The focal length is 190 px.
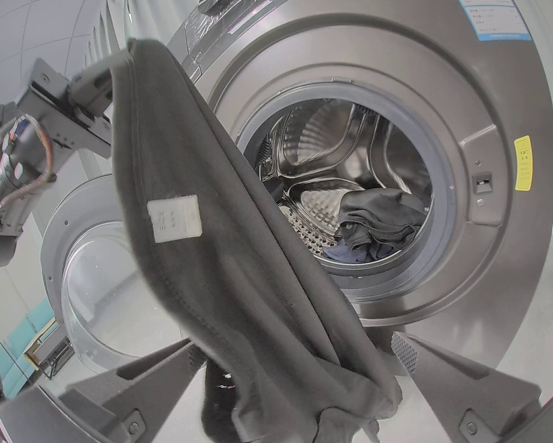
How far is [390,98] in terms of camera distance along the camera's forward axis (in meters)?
0.148

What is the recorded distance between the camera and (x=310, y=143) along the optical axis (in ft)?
1.636

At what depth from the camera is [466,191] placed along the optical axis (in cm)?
14.0

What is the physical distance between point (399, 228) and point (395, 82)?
21.0 centimetres

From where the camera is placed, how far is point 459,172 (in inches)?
5.47

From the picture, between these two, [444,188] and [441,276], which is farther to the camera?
[441,276]

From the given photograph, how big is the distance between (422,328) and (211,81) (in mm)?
500

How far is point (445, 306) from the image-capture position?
195mm

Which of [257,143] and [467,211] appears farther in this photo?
[257,143]

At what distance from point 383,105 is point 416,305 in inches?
10.87

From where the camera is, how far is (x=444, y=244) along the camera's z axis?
0.173 m

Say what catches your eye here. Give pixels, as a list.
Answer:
- bunched cloth (240,250)

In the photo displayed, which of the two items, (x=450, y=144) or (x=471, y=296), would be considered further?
(x=471, y=296)

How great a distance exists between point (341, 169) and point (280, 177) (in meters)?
0.199

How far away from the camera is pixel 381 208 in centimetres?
30.4

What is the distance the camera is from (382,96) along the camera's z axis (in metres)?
0.152

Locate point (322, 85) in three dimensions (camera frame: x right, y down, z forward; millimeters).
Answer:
(45, -143, 175)

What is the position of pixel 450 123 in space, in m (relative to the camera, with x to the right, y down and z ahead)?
(0.161, -0.099, 0.127)
